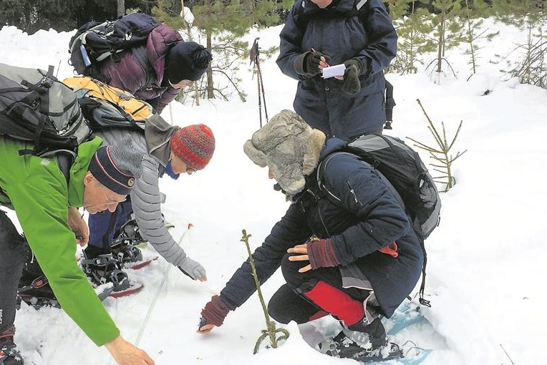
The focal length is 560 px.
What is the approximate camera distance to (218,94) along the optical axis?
9435 millimetres

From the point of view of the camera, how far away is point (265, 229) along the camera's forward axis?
14.8 ft

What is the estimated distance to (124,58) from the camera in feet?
12.2

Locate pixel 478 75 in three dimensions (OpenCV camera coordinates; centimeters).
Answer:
(336, -175, 972)

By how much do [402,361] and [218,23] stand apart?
252 inches

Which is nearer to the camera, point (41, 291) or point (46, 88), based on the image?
point (46, 88)

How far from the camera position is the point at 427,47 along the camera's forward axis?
10225 mm

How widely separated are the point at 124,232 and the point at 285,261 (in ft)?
5.63

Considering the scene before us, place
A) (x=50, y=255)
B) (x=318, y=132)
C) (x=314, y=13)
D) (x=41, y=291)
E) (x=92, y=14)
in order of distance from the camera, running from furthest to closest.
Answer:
(x=92, y=14) → (x=314, y=13) → (x=41, y=291) → (x=318, y=132) → (x=50, y=255)

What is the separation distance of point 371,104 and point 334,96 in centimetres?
26

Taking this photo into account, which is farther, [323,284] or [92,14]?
[92,14]

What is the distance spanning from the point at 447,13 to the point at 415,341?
932cm

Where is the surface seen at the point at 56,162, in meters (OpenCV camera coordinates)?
(-0.92, -0.09, 2.33)

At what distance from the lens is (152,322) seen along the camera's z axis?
10.3ft

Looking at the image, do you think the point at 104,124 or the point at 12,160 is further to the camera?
the point at 104,124

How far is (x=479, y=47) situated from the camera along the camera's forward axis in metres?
11.7

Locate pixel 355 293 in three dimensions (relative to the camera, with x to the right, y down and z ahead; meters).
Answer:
(0.39, 0.53, 2.70)

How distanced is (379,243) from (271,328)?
635 millimetres

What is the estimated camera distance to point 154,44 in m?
3.75

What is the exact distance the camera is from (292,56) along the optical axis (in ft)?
12.8

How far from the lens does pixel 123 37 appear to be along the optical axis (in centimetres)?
373

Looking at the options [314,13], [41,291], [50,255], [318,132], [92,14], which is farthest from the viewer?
[92,14]

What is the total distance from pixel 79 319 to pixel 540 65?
890 centimetres
